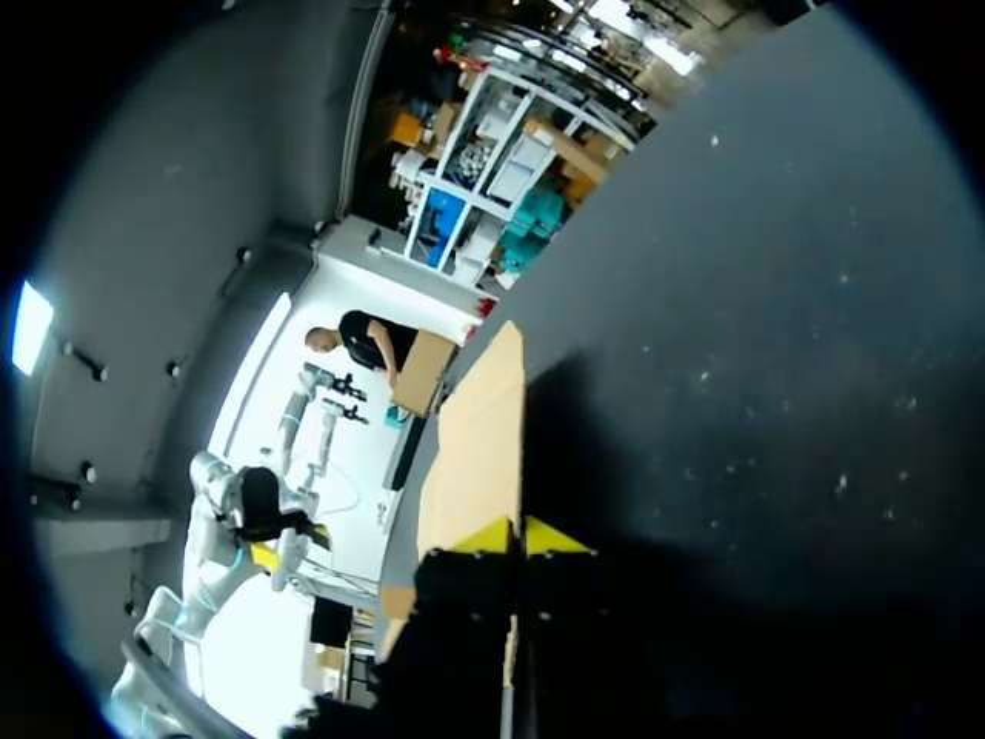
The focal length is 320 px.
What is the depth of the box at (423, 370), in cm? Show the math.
Actual size ≈ 34.2 cm
Edge pixels: (407, 409), (438, 335)
Size in pixels = sqrt((438 - 407)^2 + (409 - 335)^2) = 80 px
Depth = focal length * actual size / size in pixels = 320 * 34.2 / 80 = 136.8 cm
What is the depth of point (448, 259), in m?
3.325
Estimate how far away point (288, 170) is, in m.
1.997
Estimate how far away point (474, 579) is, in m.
0.073
